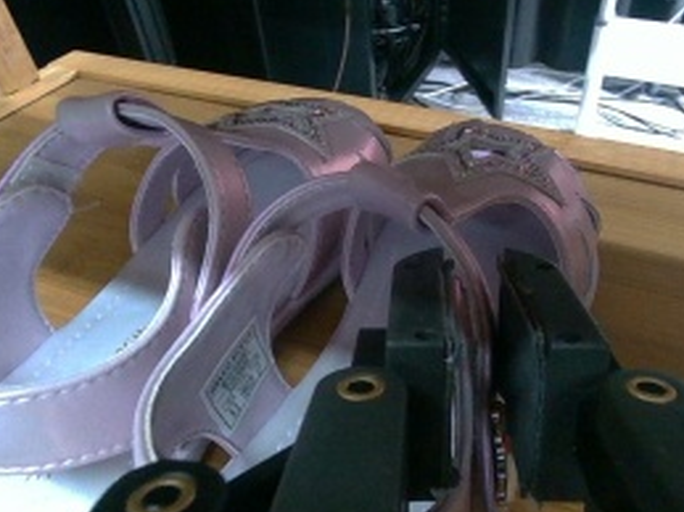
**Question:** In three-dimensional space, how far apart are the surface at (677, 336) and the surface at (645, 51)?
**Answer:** 1525 millimeters

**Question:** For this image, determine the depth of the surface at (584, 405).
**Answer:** 70 millimeters

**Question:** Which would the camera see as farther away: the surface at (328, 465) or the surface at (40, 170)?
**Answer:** The surface at (40, 170)

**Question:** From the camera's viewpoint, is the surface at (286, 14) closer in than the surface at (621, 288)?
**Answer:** No

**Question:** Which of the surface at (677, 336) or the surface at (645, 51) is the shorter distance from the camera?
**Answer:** The surface at (677, 336)

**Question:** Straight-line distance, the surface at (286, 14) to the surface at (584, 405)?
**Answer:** 1395 millimeters

